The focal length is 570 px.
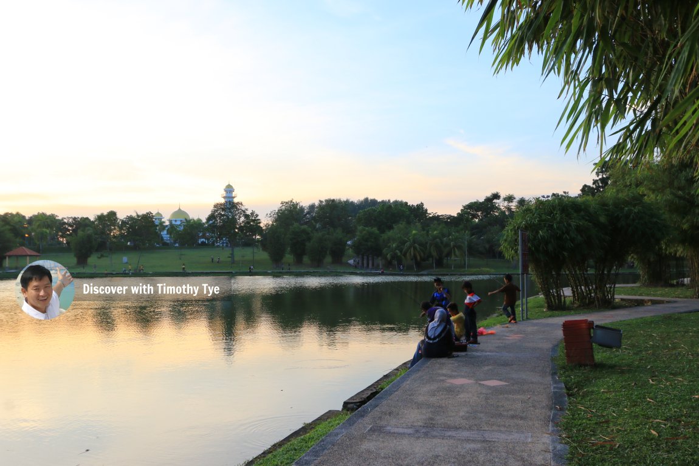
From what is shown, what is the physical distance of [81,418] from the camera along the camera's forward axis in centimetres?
998

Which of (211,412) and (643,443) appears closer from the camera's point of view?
(643,443)

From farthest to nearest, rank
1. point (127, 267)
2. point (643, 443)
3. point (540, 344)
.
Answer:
1. point (127, 267)
2. point (540, 344)
3. point (643, 443)

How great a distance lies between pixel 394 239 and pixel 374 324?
58.5 m

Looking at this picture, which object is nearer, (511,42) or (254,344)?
(511,42)

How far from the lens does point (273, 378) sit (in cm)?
1252

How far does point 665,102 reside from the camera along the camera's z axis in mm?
6387

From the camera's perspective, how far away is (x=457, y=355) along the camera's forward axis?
10406mm

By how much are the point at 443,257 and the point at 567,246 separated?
5969cm

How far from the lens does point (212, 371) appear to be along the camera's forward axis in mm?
13375

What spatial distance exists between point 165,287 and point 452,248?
4229 cm

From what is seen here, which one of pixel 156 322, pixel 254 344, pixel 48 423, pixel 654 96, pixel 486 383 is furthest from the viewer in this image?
pixel 156 322

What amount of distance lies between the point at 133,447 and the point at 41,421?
243 cm

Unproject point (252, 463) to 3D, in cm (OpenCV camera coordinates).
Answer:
(-117, 278, 688)

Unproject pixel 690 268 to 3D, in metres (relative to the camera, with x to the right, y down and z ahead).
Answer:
(14.64, 1.51, 24.41)

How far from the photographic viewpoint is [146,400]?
11.0 metres

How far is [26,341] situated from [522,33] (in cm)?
1798

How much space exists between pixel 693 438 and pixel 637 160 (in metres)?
3.04

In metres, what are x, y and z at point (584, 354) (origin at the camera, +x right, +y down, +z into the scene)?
(3.76, 1.95, 9.11)

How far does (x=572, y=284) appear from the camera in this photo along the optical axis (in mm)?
20172

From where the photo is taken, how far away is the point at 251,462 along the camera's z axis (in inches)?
274

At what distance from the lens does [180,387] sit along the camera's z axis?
39.0 ft

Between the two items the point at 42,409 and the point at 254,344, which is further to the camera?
the point at 254,344
